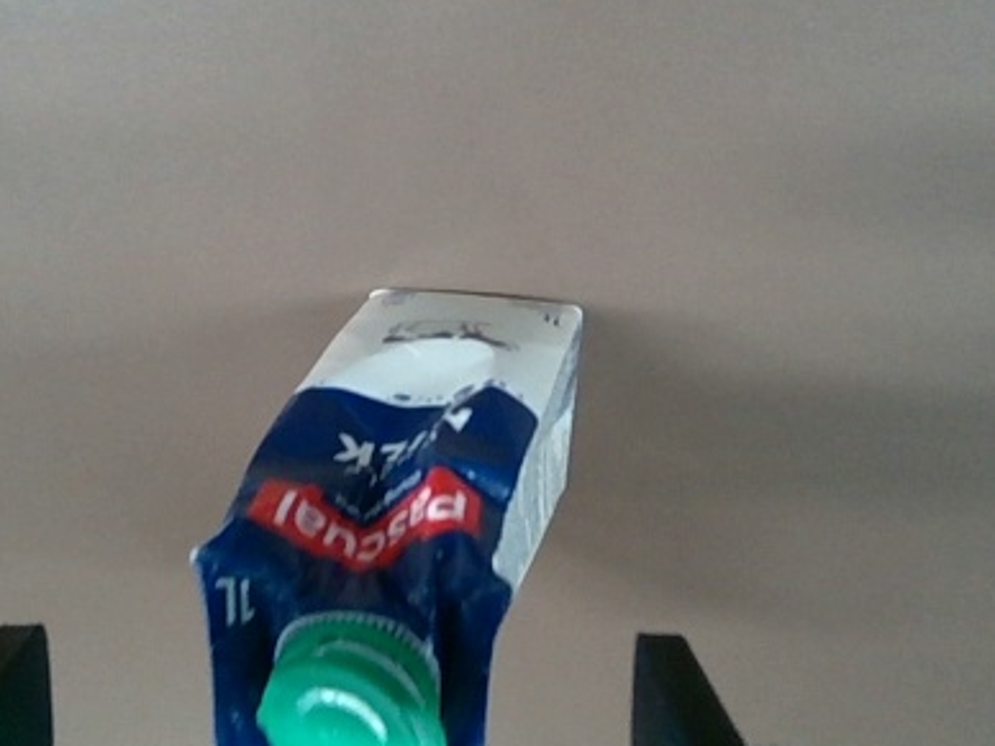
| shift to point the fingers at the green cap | 0 mm left, 7 mm down |
